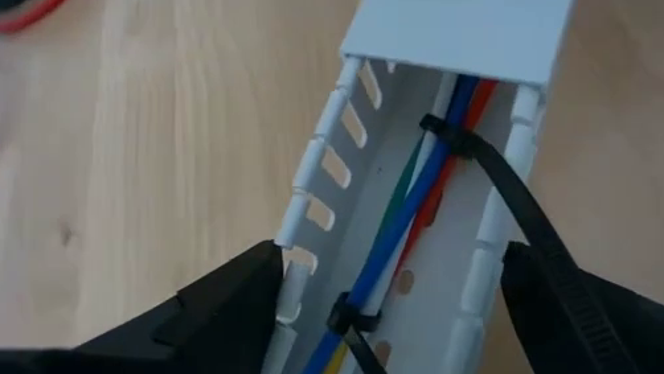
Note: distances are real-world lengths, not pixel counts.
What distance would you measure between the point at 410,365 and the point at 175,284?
89 millimetres

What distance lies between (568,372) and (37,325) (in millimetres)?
187

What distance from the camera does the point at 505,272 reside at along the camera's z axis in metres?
0.102

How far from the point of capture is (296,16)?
177mm

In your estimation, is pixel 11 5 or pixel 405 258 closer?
pixel 405 258

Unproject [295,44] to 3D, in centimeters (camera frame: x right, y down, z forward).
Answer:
(-1.4, -5.7, 17.3)

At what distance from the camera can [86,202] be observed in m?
0.185

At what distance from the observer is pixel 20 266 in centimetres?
18.7

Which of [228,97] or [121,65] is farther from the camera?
[121,65]

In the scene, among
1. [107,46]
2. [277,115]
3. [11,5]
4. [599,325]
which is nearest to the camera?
[599,325]

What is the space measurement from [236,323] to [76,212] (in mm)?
143

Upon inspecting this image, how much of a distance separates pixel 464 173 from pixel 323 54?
7.7 cm

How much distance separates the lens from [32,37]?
0.237 metres

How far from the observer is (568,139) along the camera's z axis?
125 mm

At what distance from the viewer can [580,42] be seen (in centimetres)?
13.2

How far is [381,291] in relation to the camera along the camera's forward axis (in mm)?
120

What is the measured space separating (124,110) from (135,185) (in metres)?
0.039

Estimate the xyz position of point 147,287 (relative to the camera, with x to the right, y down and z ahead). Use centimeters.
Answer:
(-6.7, 3.7, 16.1)

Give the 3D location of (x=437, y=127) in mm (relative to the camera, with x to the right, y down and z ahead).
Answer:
(30, -17, 119)

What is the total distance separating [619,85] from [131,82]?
0.194 m

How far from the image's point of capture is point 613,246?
0.112 m

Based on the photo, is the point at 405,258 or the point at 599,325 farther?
the point at 405,258

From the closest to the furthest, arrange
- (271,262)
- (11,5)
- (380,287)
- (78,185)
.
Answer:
(271,262) → (380,287) → (78,185) → (11,5)
